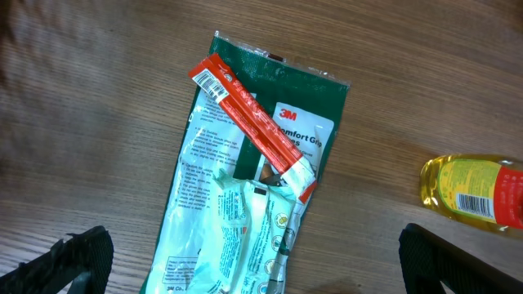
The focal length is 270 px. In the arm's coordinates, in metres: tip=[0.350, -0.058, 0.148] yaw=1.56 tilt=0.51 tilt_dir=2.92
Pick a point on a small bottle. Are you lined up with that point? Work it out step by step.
Small bottle: at (471, 183)
Spot straight below the gripper: (243, 194)
Error right in the image ≈ 0.183 m
Error up in the image ≈ 0.012 m
Image right, in the arm's axes = (cos(yaw), sin(yaw)) = (cos(1.56), sin(1.56)) = (0.011, 1.000)
Image up, in the arm's axes = (-sin(yaw), cos(yaw)) = (-1.000, 0.011)
Move = error right × image right + error up × image up = 0.183 × (0.011, 1.000) + 0.012 × (-1.000, 0.011) = (-0.010, 0.183) m
Goal = tip + move = (0.350, -0.058) + (-0.010, 0.183) = (0.340, 0.125) m
Length of the move = √((-0.010)² + 0.183²) = 0.183 m
Lined up (within 0.02 m)? 0.183 ≥ 0.02, so no
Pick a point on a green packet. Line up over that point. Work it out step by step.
Green packet: at (300, 95)
Spot straight below the gripper: (243, 194)
Error right in the image ≈ 0.054 m
Error up in the image ≈ 0.092 m
Image right, in the arm's axes = (cos(yaw), sin(yaw)) = (cos(1.56), sin(1.56)) = (0.011, 1.000)
Image up, in the arm's axes = (-sin(yaw), cos(yaw)) = (-1.000, 0.011)
Move = error right × image right + error up × image up = 0.054 × (0.011, 1.000) + 0.092 × (-1.000, 0.011) = (-0.091, 0.055) m
Goal = tip + move = (0.350, -0.058) + (-0.091, 0.055) = (0.259, -0.003) m
Length of the move = √((-0.091)² + 0.055²) = 0.106 m
Lined up before the move (within 0.02 m)? 0.106 ≥ 0.02, so no
